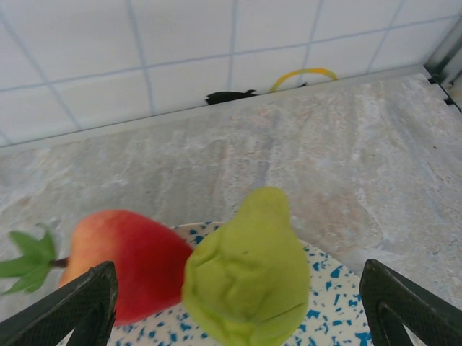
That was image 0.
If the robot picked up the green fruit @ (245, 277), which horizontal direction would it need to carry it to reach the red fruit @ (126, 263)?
Left.
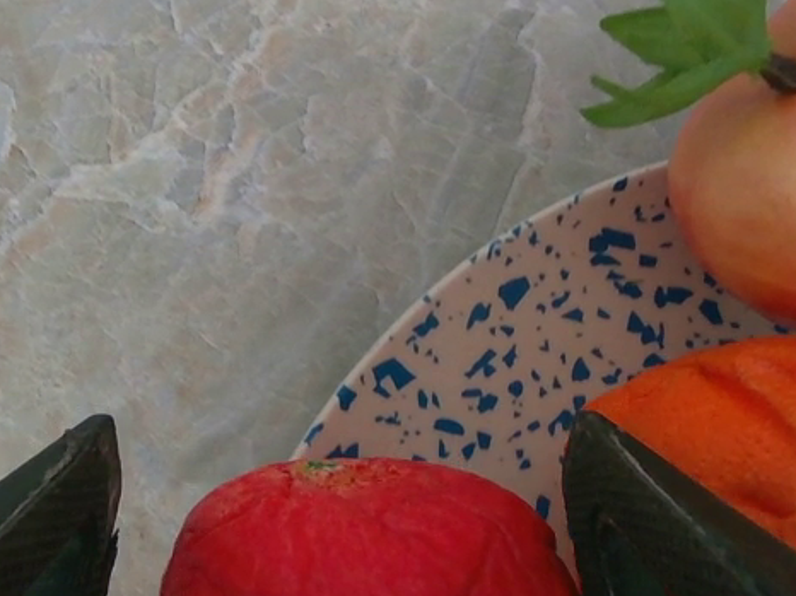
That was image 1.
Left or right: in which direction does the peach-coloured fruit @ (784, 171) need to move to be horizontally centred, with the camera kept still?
Left.
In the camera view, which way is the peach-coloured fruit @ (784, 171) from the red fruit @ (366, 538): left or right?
Right.
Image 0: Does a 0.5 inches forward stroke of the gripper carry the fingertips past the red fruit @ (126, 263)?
No.
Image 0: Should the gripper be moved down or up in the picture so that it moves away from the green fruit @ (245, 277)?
Up.
